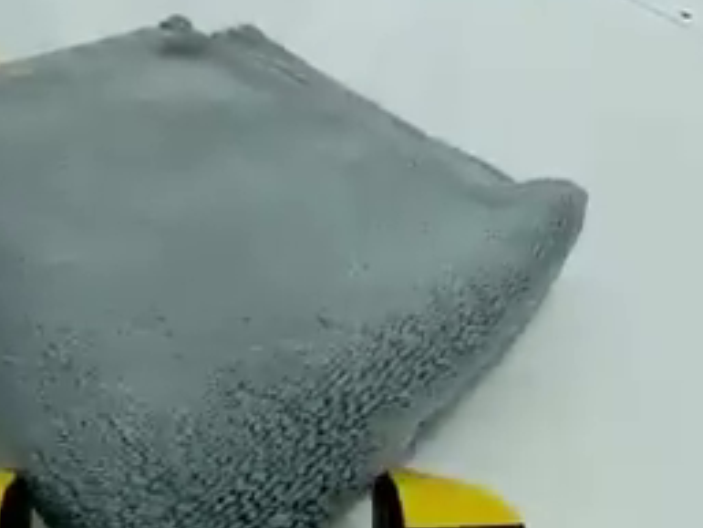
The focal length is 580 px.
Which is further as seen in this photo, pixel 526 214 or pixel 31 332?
pixel 526 214

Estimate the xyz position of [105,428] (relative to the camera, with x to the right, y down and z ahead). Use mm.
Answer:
(-45, 32, 100)

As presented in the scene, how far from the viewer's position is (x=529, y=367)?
6.88 inches

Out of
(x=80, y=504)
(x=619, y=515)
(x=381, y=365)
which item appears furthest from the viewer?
(x=619, y=515)

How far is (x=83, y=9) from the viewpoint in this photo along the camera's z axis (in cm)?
31.6

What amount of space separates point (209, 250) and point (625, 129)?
8.72 inches

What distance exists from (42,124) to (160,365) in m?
0.10

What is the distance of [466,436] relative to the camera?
15.9cm

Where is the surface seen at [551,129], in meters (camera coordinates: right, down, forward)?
(0.096, -0.059, 0.254)

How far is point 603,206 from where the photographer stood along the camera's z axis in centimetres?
22.4

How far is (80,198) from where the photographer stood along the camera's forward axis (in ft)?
0.47

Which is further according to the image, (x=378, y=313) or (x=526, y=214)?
(x=526, y=214)

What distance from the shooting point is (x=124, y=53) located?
0.659ft

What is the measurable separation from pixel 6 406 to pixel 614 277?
0.646 feet

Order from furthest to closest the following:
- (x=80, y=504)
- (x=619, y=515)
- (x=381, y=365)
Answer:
(x=619, y=515), (x=381, y=365), (x=80, y=504)

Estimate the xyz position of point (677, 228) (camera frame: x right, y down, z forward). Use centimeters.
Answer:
(14.3, -1.1, 22.0)

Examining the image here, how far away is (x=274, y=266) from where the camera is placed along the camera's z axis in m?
0.14

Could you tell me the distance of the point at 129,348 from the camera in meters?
0.11

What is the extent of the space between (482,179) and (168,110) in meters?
0.10

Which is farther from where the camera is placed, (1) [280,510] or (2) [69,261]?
(2) [69,261]

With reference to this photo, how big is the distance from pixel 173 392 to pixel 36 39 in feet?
0.94

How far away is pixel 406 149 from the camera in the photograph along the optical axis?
18.5cm

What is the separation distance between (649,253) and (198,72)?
0.19 metres
